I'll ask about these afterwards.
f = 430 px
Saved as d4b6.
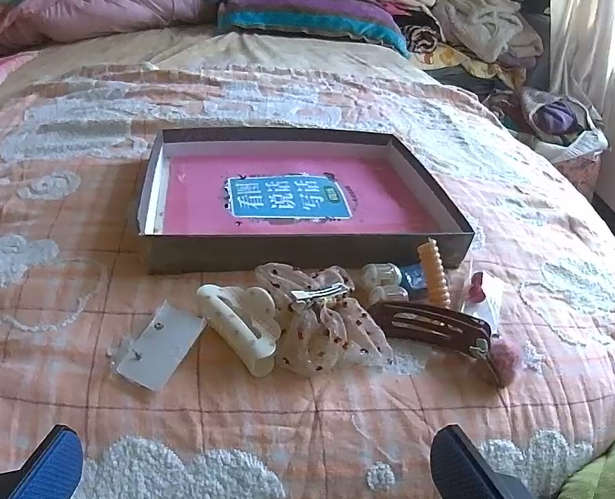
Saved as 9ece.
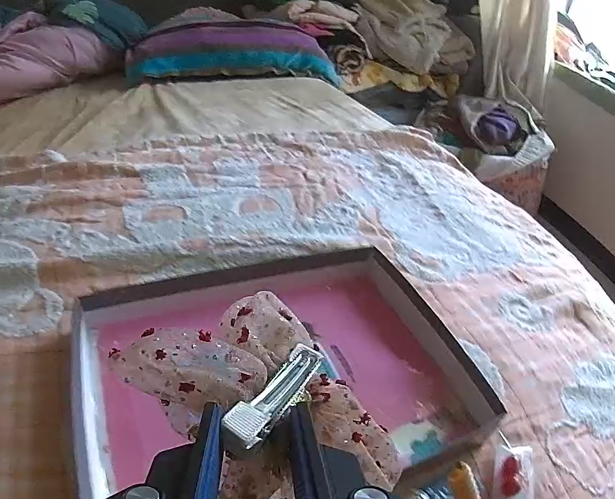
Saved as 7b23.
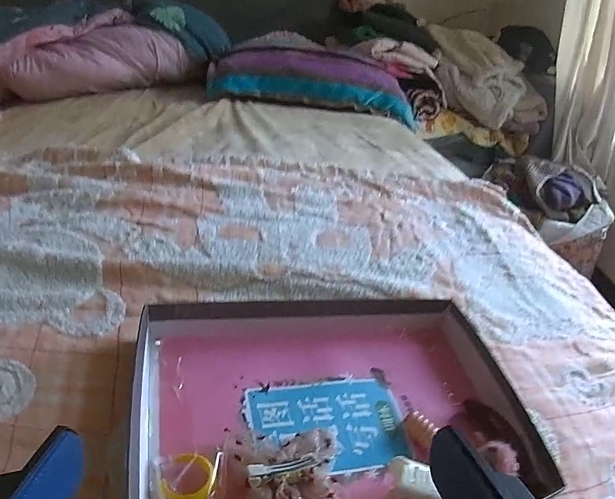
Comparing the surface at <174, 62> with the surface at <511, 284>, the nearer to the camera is the surface at <511, 284>.
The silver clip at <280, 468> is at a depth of 24 centimeters.
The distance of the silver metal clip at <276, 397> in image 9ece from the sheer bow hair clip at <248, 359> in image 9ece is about 2 centimeters.
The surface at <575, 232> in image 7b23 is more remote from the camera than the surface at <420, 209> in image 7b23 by 65 centimeters.
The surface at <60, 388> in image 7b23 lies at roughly 28 centimeters from the camera.
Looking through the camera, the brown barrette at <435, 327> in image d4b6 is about 33 centimeters away.
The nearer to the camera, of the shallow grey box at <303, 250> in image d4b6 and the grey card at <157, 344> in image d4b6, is the grey card.
